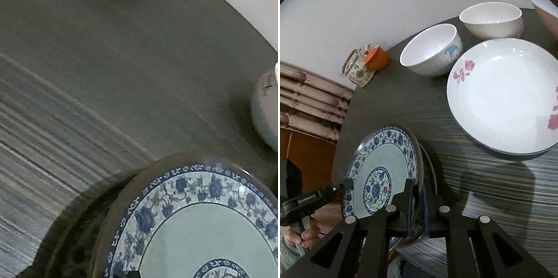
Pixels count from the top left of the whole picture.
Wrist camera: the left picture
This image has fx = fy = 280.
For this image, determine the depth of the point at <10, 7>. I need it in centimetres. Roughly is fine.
22 centimetres
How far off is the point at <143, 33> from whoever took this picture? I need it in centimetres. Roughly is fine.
29 centimetres
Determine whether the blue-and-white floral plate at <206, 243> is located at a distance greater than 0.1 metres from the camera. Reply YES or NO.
YES
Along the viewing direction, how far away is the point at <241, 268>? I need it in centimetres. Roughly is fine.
17 centimetres
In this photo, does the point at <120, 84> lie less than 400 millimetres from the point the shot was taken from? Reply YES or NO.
YES
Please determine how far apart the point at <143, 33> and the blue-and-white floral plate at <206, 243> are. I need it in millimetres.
217 millimetres
